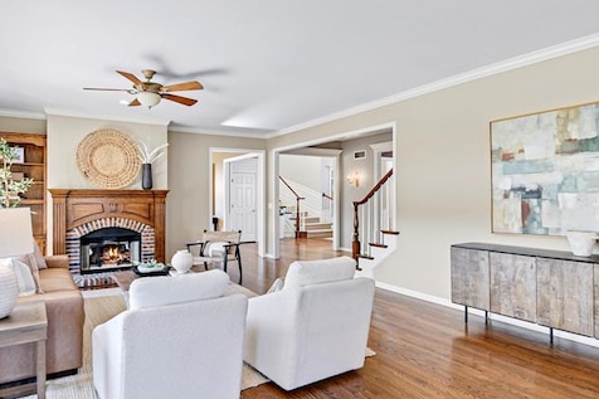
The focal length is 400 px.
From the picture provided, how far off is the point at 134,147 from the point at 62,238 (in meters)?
1.80

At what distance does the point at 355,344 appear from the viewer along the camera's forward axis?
9.50 feet

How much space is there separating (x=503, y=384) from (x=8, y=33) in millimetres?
4599

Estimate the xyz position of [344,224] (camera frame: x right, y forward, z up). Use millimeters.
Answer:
(1002, 9421, -583)

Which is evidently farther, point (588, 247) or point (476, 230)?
point (476, 230)

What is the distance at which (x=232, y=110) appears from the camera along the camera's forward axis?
19.7ft

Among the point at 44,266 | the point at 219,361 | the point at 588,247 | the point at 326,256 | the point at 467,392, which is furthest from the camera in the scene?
the point at 326,256

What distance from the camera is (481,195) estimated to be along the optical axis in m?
4.53

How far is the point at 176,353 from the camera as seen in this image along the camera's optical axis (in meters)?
2.02

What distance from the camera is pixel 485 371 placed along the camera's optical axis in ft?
10.1

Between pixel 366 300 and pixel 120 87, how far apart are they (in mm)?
3804

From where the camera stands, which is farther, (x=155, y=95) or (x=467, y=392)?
(x=155, y=95)

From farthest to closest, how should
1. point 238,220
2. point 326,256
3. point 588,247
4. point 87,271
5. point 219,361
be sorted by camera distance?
point 238,220 → point 326,256 → point 87,271 → point 588,247 → point 219,361

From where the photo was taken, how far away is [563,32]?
3527 mm

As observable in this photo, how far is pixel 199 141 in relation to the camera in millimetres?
7638

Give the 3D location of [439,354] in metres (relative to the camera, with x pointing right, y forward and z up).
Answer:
(1.14, 3.41, -1.27)

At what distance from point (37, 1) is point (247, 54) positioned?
68.5 inches

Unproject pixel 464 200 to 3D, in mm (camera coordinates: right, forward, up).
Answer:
(1835, 4699, -15)

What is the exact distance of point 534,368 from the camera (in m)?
3.20

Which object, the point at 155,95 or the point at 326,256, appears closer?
the point at 155,95

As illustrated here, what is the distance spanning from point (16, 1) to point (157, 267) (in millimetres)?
2874

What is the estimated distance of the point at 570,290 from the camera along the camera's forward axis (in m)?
3.43

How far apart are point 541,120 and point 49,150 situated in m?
6.31
